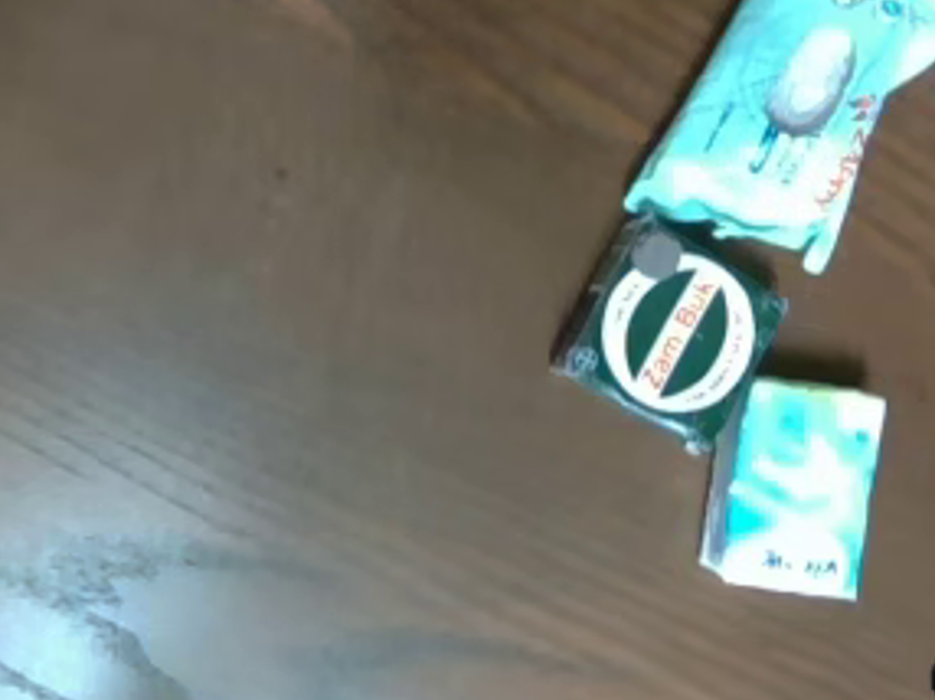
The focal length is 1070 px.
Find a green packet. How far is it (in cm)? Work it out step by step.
Pixel: (668, 332)
Endpoints: (590, 286), (748, 378)
Size in pixels = √((748 − 590)² + (378 − 286)²) = 183 px
Real size ≈ 6.6 cm
Distance from the camera = focal length × real size / size in pixels = 1070 × 6.6 / 183 = 38.6 cm
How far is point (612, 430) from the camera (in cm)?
40.0
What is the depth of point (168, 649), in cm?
38.1
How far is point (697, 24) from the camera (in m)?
0.406
